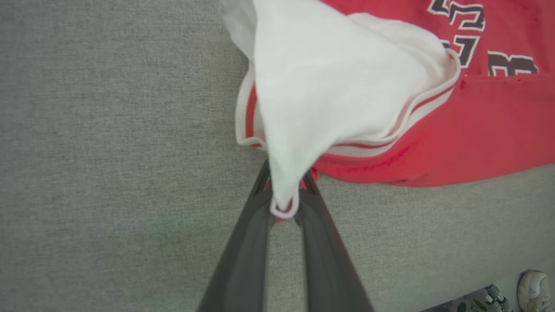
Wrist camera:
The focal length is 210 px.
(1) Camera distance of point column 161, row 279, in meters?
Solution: 0.126 meters
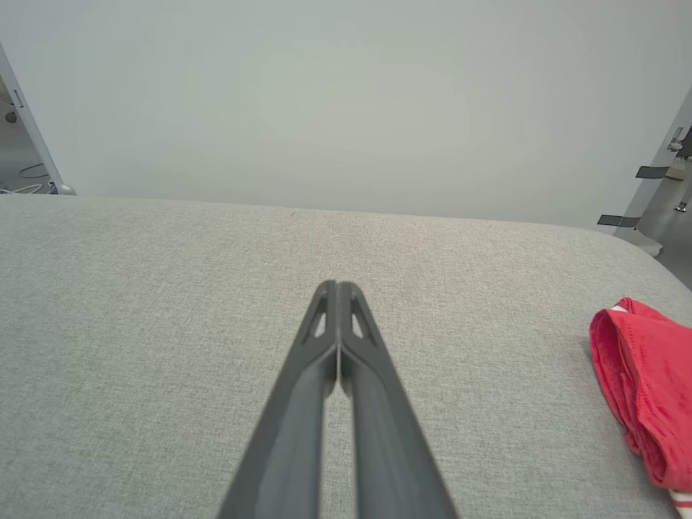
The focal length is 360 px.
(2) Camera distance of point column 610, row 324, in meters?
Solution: 0.282 meters
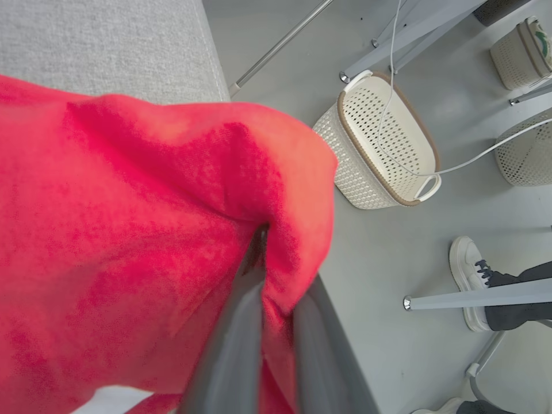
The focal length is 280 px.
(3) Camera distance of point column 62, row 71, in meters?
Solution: 0.149 meters
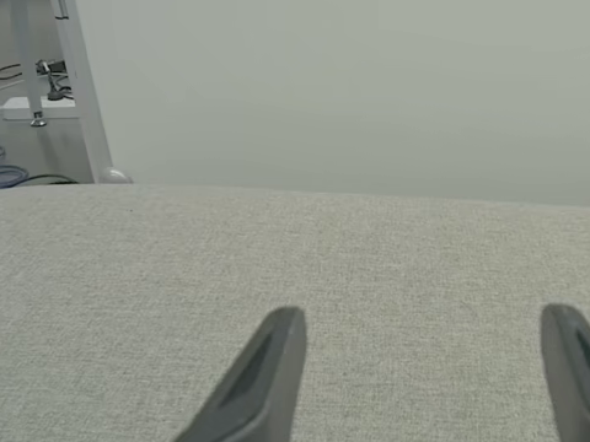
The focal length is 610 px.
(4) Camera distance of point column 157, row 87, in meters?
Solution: 0.751 meters
